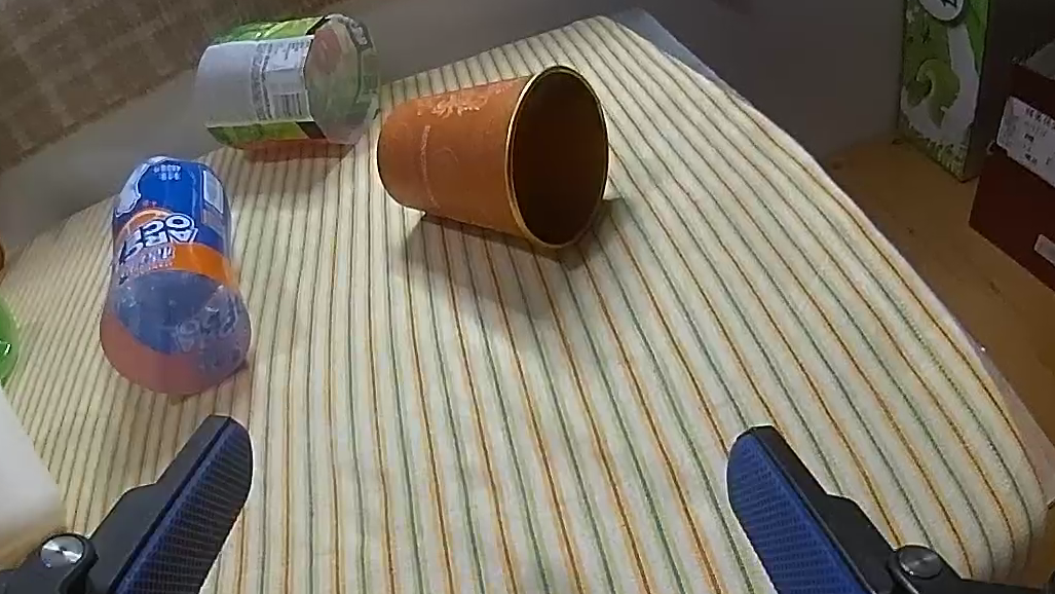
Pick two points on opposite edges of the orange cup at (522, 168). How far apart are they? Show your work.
True size ≈ 10.0 cm
Opposite edges: (392, 198), (609, 148)
Size in pixels = sqrt((609 - 392)^2 + (198 - 148)^2) = 223 px
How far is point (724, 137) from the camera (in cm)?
29.2
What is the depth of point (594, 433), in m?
0.196
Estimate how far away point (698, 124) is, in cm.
30.5
